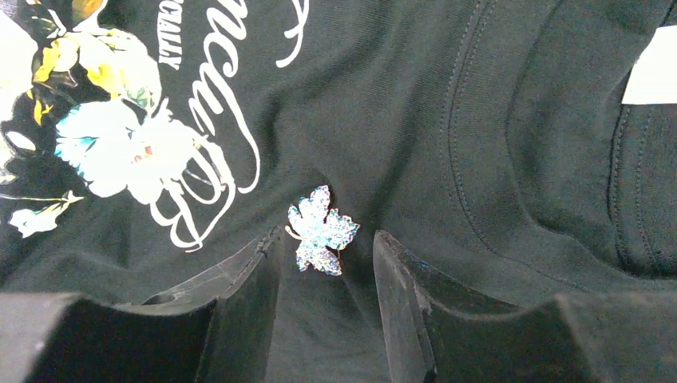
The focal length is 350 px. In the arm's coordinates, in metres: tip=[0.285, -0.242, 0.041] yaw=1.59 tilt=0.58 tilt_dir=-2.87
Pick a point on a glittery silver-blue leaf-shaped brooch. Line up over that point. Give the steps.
Glittery silver-blue leaf-shaped brooch: pixel (321, 231)
Going straight down, the gripper lands at: (330, 226)
Gap right in the picture ≈ -0.004 m
Gap up in the picture ≈ -0.003 m
Picture right, in the arm's axes = (cos(yaw), sin(yaw)) = (cos(1.59), sin(1.59)) = (-0.019, 1.000)
Picture up, in the arm's axes = (-sin(yaw), cos(yaw)) = (-1.000, -0.019)
Move = gap right × picture right + gap up × picture up = -0.004 × (-0.019, 1.000) + (-0.003) × (-1.000, -0.019) = (0.003, -0.004) m
New position = tip + move = (0.285, -0.242) + (0.003, -0.004) = (0.288, -0.246) m
Length of the move = √(0.003² + (-0.004)²) = 0.005 m
Lined up before the move (within 0.02 m)? 0.005 < 0.02, so yes
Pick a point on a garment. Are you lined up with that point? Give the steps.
Garment: pixel (447, 120)
Going straight down, the gripper lands at: (330, 226)
Gap right in the picture ≈ 0.048 m
Gap up in the picture ≈ 0.048 m
Picture right, in the arm's axes = (cos(yaw), sin(yaw)) = (cos(1.59), sin(1.59)) = (-0.019, 1.000)
Picture up, in the arm's axes = (-sin(yaw), cos(yaw)) = (-1.000, -0.019)
Move = gap right × picture right + gap up × picture up = 0.048 × (-0.019, 1.000) + 0.048 × (-1.000, -0.019) = (-0.049, 0.047) m
New position = tip + move = (0.285, -0.242) + (-0.049, 0.047) = (0.236, -0.195) m
Length of the move = √((-0.049)² + 0.047²) = 0.068 m
Lined up (within 0.02 m)? 0.068 ≥ 0.02, so no
